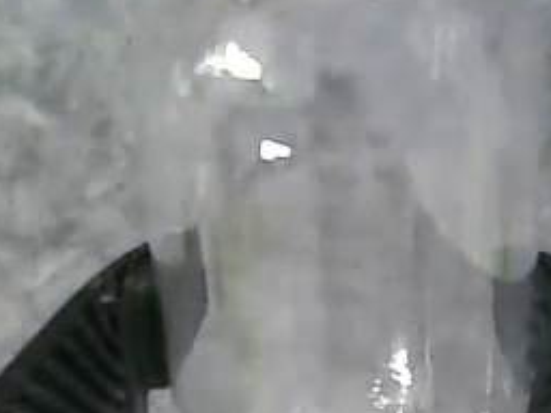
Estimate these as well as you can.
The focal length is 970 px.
Operator: What's the range from the camera to the spot at [123, 22]?
Robot: ~0.120 m
Operator: distance from the spot at [123, 22] to the spot at [87, 345]?
Robot: ~0.039 m
Operator: For this image, determine the depth of the spot at [175, 72].
Robot: ~0.115 m
Operator: Quick one: depth of the spot at [261, 310]?
Robot: ~0.124 m
Operator: Range to the spot at [463, 218]?
Robot: ~0.119 m
Operator: What's the distance to the spot at [347, 276] from the camera position?
Robot: ~0.122 m
Operator: what's the real distance the spot at [446, 29] to the spot at [175, 72]
Robot: ~0.032 m
Operator: depth from camera for the spot at [87, 345]
Robot: ~0.109 m
